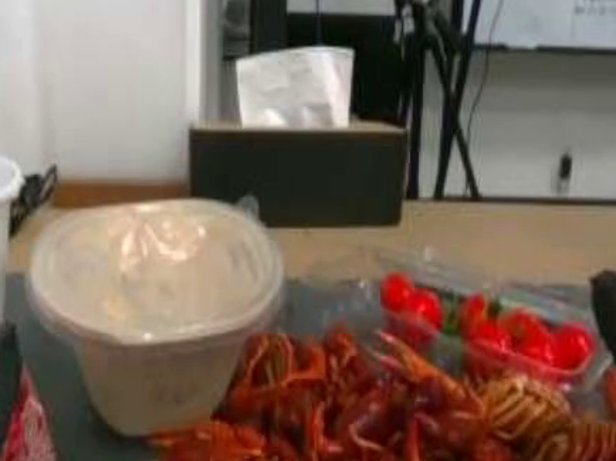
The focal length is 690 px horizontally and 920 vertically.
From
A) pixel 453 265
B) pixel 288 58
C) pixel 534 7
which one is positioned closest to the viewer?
pixel 453 265

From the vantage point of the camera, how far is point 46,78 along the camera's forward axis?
0.786 metres

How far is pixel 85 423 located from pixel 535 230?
0.546m

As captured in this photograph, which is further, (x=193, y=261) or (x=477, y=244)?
(x=477, y=244)

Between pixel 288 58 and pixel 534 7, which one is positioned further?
pixel 534 7

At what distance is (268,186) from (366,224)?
0.369 ft

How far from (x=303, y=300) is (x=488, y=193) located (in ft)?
8.164

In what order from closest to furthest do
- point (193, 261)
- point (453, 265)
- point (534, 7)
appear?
point (193, 261)
point (453, 265)
point (534, 7)

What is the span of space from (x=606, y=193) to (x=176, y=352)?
296.7 centimetres

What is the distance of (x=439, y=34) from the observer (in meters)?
2.066

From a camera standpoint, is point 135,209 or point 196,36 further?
point 196,36

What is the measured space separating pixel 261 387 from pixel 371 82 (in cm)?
234.5

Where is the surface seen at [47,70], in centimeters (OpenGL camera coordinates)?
(-30.4, 14.0, -78.4)

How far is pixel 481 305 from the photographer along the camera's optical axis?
0.482 metres

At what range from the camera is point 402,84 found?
2460 mm

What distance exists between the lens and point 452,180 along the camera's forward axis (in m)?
2.879

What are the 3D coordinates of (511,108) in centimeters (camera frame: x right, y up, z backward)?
(80.2, 36.3, -285.4)

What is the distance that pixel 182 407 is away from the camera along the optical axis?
363 mm

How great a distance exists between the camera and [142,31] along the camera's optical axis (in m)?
0.740

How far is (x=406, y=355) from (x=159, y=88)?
0.428 m

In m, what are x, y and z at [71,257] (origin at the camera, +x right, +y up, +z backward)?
(-0.149, -0.013, -0.424)

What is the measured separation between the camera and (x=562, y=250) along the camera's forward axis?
2.360ft

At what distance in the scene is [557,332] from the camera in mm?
464
